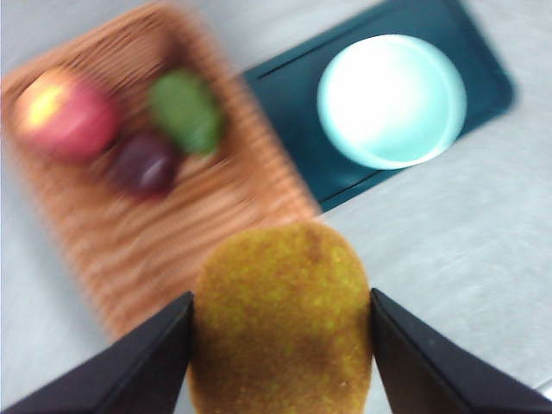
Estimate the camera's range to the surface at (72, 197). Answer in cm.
Roughly 34.6 centimeters from the viewpoint.
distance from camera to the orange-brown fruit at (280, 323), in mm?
The depth is 103 millimeters.
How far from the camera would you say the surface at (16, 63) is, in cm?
Maybe 39.8 centimeters.
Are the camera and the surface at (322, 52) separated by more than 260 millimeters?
Yes
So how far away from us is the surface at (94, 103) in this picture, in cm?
The depth is 32.6 centimeters.
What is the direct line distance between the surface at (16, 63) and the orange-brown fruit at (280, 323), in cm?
43.7 centimeters
